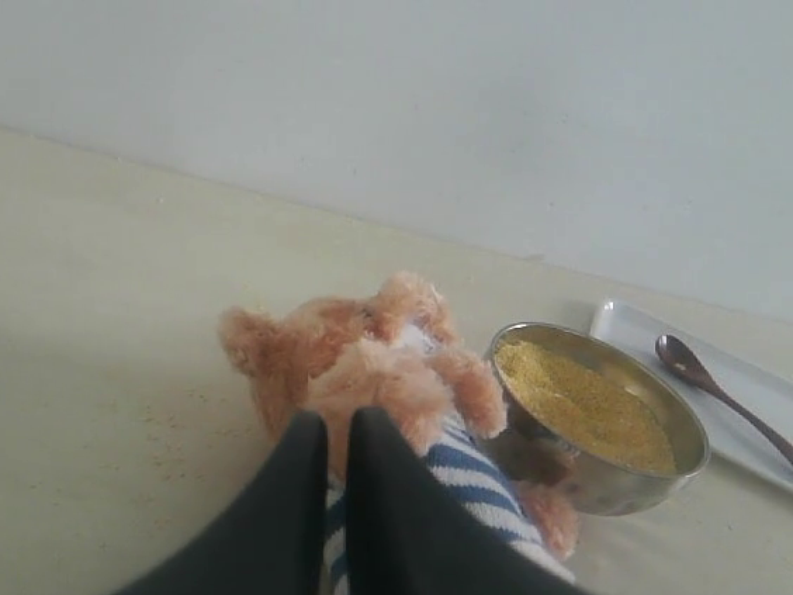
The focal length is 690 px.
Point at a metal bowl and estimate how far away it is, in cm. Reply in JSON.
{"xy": [601, 485], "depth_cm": 37.5}
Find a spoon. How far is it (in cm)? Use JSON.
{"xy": [675, 355], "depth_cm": 63.5}
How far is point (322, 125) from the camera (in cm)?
64.7
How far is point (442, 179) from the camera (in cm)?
68.7
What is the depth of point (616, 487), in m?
0.37
